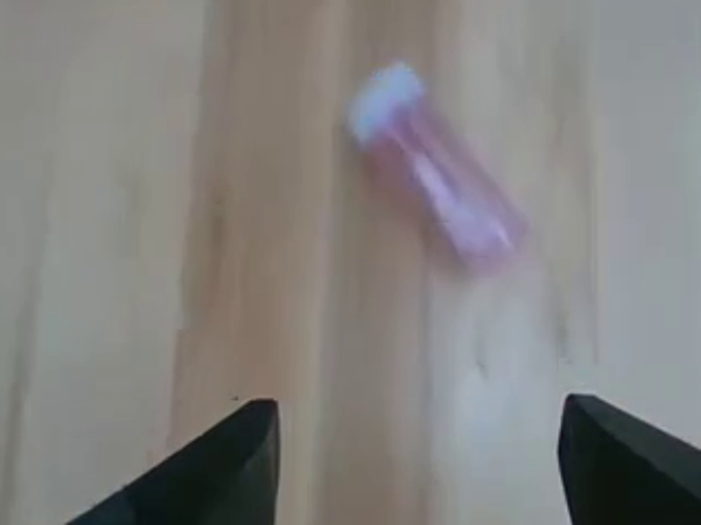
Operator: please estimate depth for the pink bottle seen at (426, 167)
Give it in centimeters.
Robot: Roughly 23.2 centimeters.
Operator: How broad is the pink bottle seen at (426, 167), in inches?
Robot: Roughly 1.0 inches.
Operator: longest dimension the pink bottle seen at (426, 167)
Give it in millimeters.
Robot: Roughly 69 millimeters.
